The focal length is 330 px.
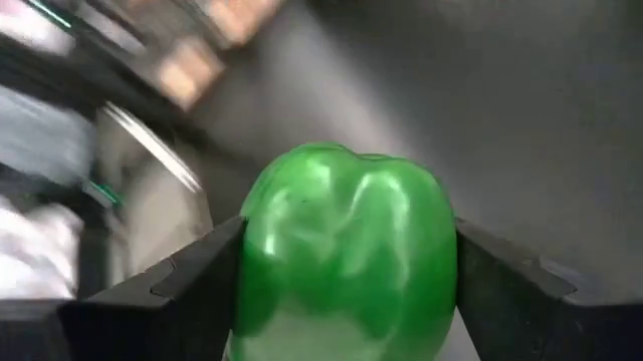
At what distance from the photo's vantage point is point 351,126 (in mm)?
366

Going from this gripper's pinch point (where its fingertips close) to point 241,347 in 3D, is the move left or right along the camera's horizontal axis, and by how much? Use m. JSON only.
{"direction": "left", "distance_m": 0.031}

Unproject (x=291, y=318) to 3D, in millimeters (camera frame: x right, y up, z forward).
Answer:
(-7, -33, 78)

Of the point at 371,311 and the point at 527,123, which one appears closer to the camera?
the point at 371,311

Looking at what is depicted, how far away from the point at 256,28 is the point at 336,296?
1.797 feet

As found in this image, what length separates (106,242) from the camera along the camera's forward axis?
0.635 metres

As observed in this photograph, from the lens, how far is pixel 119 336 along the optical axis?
4.7 centimetres

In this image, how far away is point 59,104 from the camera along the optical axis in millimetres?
578

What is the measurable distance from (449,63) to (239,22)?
0.393 metres

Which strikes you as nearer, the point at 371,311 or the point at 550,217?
the point at 371,311

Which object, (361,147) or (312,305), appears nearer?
(312,305)

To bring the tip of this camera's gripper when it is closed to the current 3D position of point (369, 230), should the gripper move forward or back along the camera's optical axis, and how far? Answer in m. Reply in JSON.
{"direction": "back", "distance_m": 0.029}

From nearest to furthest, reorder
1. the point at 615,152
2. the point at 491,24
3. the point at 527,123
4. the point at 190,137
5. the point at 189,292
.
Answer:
the point at 189,292 → the point at 615,152 → the point at 527,123 → the point at 491,24 → the point at 190,137

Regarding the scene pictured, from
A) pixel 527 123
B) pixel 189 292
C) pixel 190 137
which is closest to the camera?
pixel 189 292

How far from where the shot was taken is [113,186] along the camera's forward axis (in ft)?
2.243

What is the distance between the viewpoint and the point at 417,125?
319 millimetres

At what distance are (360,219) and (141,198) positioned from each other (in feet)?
2.048

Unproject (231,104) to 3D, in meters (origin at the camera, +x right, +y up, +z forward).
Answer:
(-0.140, 0.120, 0.519)

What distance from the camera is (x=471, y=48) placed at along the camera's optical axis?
0.307 meters

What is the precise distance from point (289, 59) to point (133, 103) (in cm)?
30.3

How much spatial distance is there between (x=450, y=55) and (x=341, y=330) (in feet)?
1.024

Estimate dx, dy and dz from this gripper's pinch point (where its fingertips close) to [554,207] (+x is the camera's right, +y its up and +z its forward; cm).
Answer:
(16.2, -0.1, 13.0)

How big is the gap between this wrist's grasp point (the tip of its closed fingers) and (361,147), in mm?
249

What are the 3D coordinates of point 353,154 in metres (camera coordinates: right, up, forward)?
(0.010, 0.007, 0.095)

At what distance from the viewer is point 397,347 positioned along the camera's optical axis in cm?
7.7

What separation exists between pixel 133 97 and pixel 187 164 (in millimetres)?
157

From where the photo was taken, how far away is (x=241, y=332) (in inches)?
3.35
